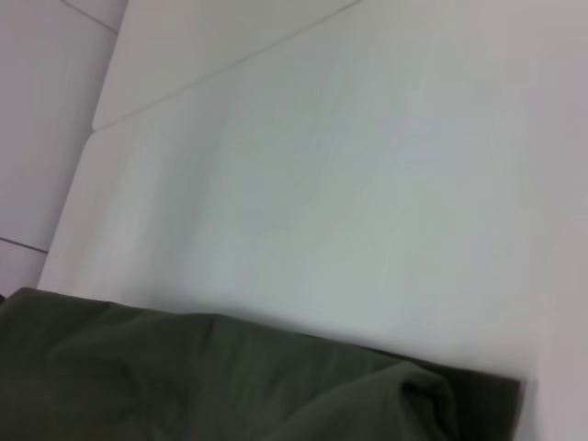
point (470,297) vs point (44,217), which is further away Point (44,217)
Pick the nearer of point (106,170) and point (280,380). Point (280,380)
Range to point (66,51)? 92.5 cm
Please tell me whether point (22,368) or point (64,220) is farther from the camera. Point (64,220)
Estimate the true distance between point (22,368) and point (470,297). 36.7 cm
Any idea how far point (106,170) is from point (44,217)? 17.4 cm
